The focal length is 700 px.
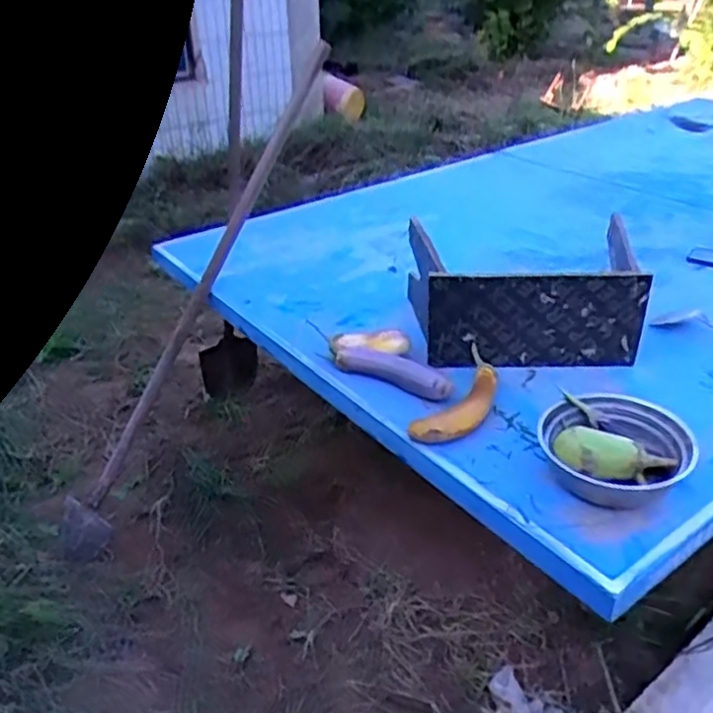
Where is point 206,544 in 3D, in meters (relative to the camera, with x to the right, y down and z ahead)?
(-0.352, 0.443, 1.638)

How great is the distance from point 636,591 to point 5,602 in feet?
4.01

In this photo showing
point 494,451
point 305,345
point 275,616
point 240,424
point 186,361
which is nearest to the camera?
point 494,451

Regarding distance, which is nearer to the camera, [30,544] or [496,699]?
[496,699]

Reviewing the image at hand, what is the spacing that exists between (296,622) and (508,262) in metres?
0.94

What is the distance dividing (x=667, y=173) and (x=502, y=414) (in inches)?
51.44

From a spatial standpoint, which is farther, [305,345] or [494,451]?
[305,345]

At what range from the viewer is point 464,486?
41.09 inches

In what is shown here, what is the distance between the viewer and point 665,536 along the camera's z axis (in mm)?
965

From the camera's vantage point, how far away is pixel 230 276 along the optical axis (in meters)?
1.62

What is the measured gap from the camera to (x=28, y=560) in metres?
1.61

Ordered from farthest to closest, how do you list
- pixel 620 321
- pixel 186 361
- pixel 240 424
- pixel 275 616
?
pixel 186 361
pixel 240 424
pixel 275 616
pixel 620 321

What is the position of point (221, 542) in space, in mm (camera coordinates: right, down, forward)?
(-319, 441, 1648)

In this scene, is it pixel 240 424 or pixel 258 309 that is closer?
pixel 258 309

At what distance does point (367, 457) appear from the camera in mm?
1987

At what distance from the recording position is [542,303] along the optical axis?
1203 millimetres

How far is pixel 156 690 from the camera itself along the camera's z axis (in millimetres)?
1390

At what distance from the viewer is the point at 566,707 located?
1.32m

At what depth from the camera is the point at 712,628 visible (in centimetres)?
129.5

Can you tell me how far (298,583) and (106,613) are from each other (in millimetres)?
417

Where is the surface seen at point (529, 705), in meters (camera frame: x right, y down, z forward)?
(0.330, 0.666, 1.326)

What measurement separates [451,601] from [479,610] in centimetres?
6.2

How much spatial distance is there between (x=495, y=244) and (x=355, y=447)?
705 mm
